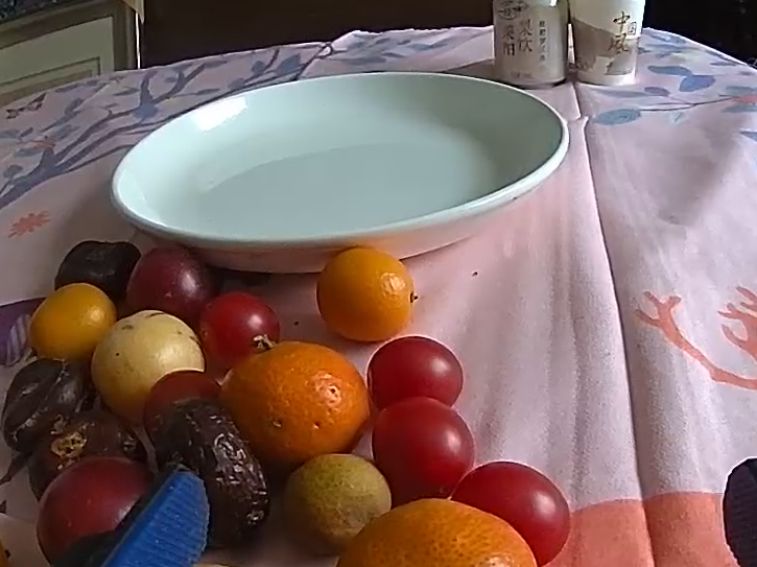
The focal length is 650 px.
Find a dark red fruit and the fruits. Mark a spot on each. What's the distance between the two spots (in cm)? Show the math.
Dark red fruit: at (168, 285), depth ~ 23.6 cm
Fruits: at (296, 412), depth ~ 17.1 cm
Offset in the image plane ~ 8.0 cm
Depth offset = 23.6 - 17.1 = 6.5 cm
Total distance = sqrt(offset in the image plane**2 + depth offset**2) = sqrt(8.0**2 + 6.5**2) = 10.3 cm
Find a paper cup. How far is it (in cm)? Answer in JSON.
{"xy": [608, 29], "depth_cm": 50.0}
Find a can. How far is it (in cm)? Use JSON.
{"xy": [530, 29], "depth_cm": 50.6}
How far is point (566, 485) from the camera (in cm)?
18.4
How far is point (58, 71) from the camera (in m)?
1.141
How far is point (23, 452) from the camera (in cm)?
18.2
